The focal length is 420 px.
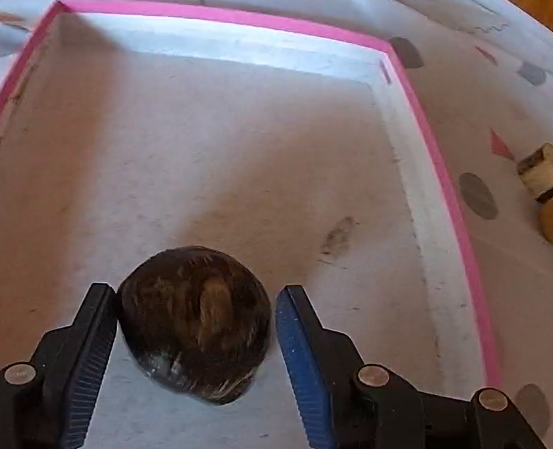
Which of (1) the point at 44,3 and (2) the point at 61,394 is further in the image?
(1) the point at 44,3

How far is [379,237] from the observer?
17.6 cm

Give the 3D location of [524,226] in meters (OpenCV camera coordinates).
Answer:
(0.148, 0.005, 0.217)

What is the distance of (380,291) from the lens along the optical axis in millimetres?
163

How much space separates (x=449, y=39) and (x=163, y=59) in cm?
21.3

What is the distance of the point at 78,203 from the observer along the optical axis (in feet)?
0.479

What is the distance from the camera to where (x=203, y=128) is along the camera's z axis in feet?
0.595

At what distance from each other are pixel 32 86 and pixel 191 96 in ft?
0.247

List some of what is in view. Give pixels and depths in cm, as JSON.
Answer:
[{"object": "dark fruit", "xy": [197, 324], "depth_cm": 10.6}, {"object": "box", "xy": [408, 147], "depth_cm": 19.3}]

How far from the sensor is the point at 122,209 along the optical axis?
15.1 cm

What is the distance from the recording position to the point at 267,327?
11.8 cm

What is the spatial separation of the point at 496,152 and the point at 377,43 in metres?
0.107

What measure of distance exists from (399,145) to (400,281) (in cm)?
7.1

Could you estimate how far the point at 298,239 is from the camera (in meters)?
0.166

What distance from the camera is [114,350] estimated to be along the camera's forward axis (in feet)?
0.408

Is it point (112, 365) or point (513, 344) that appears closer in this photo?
point (112, 365)

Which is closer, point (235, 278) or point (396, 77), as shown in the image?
point (235, 278)

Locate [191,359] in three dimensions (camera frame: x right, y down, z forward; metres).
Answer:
(-0.021, 0.036, 0.104)
